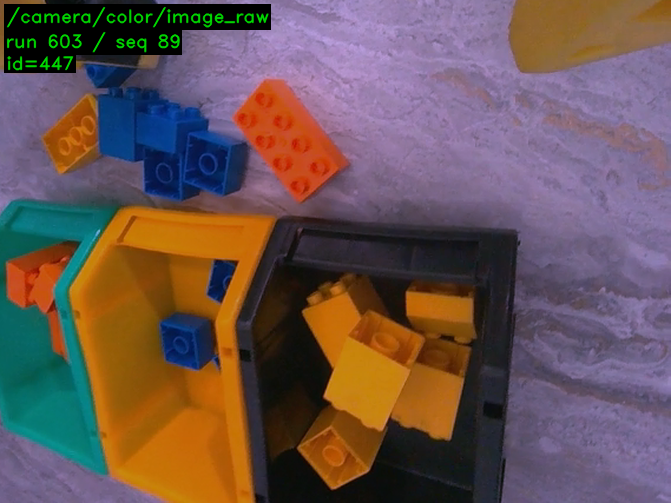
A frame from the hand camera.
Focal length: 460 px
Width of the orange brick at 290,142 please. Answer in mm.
I'd put it at 36mm.
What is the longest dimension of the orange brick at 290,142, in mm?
around 62mm
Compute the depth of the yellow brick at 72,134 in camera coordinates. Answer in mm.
About 329mm from the camera.
